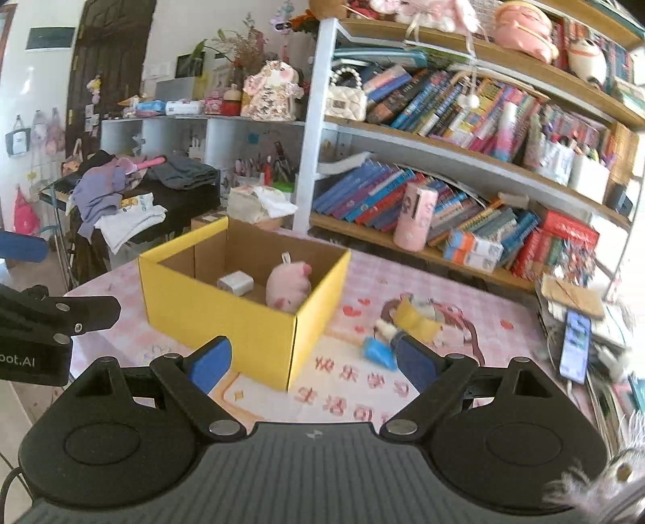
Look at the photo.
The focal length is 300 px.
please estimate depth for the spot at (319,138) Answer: 73.6 centimeters
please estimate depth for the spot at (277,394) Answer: 34.5 centimeters
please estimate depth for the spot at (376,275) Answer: 67.6 centimeters
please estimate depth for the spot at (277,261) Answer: 52.5 centimeters
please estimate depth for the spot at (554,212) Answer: 63.5 centimeters
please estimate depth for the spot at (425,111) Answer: 67.6 centimeters
